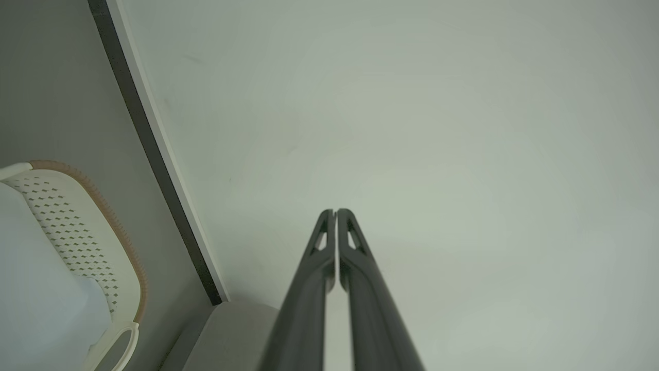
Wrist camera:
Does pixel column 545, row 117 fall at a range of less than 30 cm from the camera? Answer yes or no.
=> No
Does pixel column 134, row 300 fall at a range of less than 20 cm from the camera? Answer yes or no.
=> No
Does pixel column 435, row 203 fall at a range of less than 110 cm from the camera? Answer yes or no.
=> Yes
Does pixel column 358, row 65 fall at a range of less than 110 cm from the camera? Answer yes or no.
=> Yes
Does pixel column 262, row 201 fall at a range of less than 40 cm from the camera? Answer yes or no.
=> No
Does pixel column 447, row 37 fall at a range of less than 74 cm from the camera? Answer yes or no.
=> Yes
